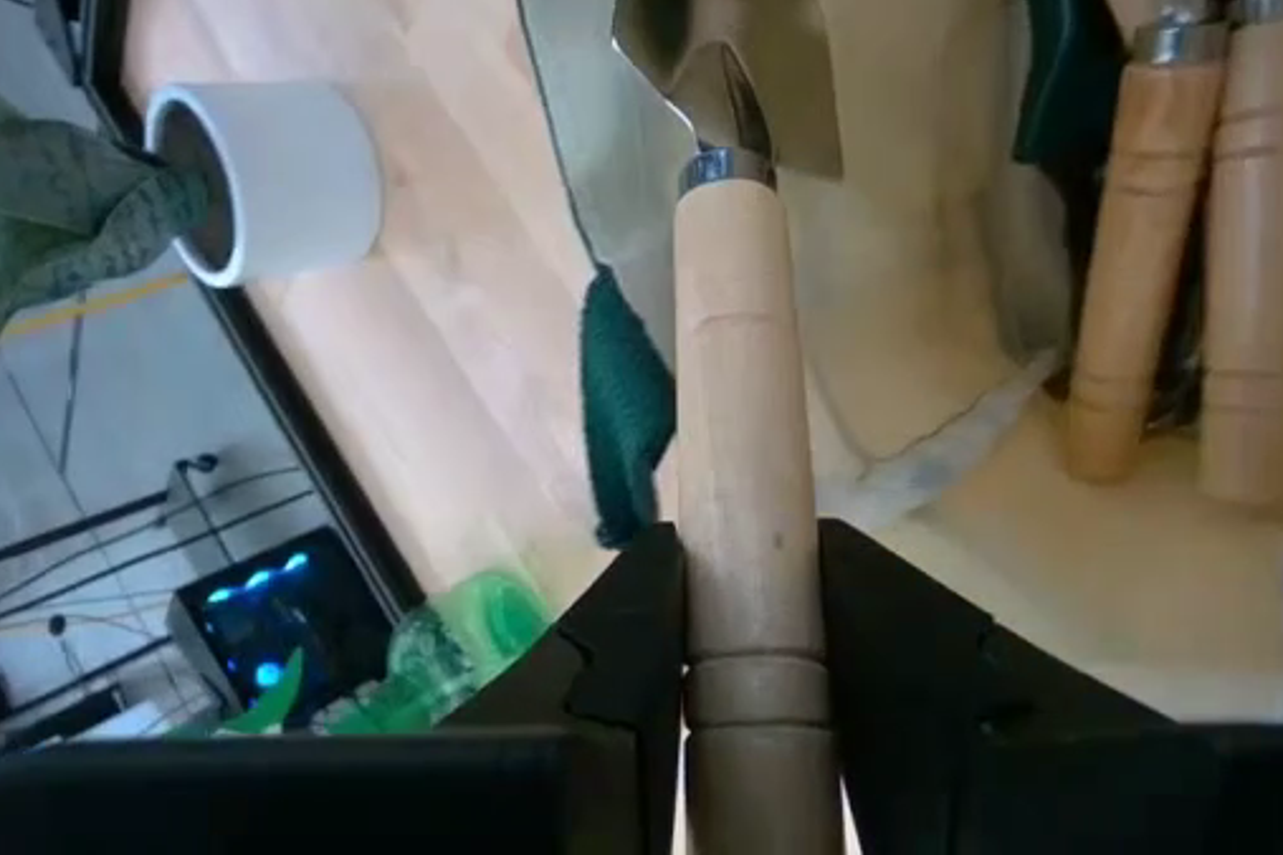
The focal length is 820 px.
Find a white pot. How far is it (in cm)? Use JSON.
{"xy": [284, 130], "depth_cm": 37.5}
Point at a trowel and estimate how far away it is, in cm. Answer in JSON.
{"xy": [717, 16], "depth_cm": 12.1}
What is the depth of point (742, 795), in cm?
8.2
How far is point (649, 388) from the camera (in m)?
0.129
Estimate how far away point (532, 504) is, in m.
0.412
